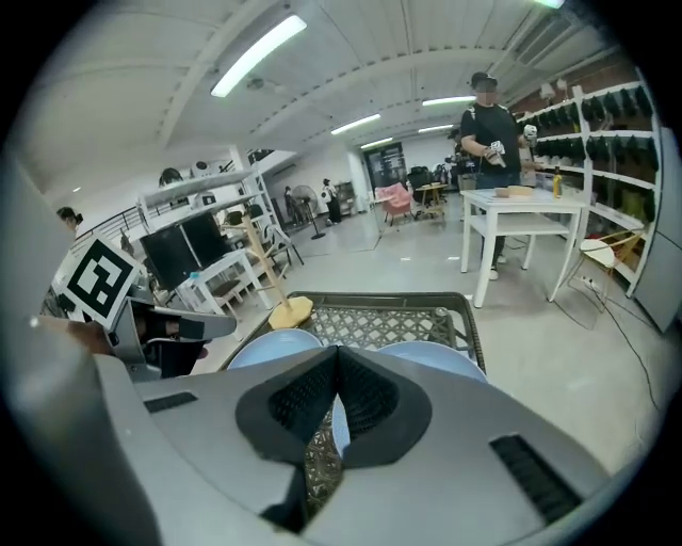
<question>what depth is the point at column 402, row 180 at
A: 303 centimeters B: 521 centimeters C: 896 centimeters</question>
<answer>B</answer>
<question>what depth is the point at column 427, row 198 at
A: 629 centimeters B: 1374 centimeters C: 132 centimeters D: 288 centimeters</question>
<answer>D</answer>
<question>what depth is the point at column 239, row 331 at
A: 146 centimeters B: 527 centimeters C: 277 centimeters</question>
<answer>A</answer>
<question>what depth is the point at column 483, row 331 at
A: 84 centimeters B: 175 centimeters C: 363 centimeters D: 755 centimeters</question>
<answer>A</answer>
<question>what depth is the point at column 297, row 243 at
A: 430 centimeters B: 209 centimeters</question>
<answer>A</answer>
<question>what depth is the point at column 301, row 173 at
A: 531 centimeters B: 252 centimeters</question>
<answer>A</answer>
